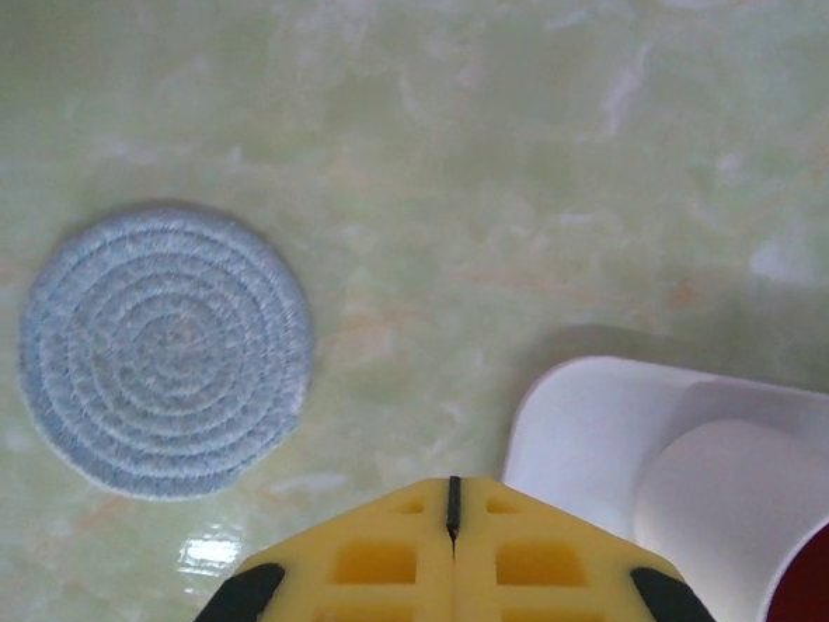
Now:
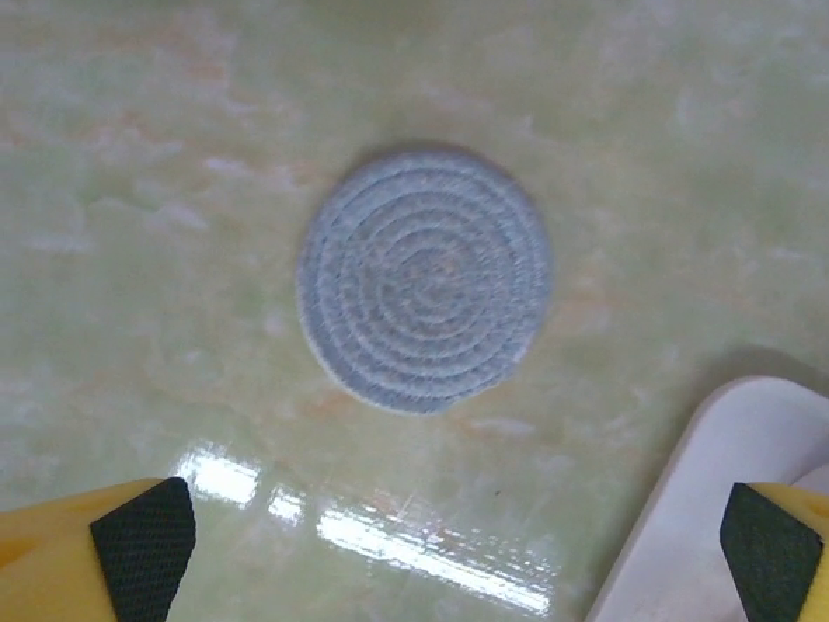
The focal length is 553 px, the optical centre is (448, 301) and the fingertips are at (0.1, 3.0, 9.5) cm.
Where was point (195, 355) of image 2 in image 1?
out of view
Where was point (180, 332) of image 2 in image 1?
out of view
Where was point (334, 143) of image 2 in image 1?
[27, 232]
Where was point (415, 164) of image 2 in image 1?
[116, 232]
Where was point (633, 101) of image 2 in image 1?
[349, 102]
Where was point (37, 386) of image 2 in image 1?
out of view
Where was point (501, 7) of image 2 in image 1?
[171, 41]
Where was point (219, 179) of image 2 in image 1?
out of view
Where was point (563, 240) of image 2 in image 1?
[315, 268]
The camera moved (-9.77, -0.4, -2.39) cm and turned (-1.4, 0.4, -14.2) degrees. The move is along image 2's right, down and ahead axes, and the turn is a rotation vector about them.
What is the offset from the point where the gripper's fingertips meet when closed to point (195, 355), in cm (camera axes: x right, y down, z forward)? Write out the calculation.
Same point in image 1: out of view, so can't triangulate
Estimated depth ≈ 22.5 cm
Right of the camera = (x - centre x) × depth / focal length = (195 - 448) × 22.5 / 553 = -10.3 cm
Down from the camera = (y - centre y) × depth / focal length = (355 - 301) × 22.5 / 553 = 2.2 cm
From the fingertips = (right, down, depth) - fingertips = (-10.3, 2.2, 22.5) - (0.1, 3.0, 9.5) = (-10.4, -0.8, 13.0) cm
Between the fingers? no
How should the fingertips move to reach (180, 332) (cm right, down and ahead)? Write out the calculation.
Same point in image 1: out of view, so can't triangulate
Estimated depth ≈ 22.3 cm
Right of the camera = (x - centre x) × depth / focal length = (180 - 448) × 22.3 / 553 = -10.8 cm
Down from the camera = (y - centre y) × depth / focal length = (332 - 301) × 22.3 / 553 = 1.3 cm
From the fingertips = (right, down, depth) - fingertips = (-10.8, 1.3, 22.3) - (0.1, 3.0, 9.5) = (-10.9, -1.7, 12.8) cm
Between the fingers? no
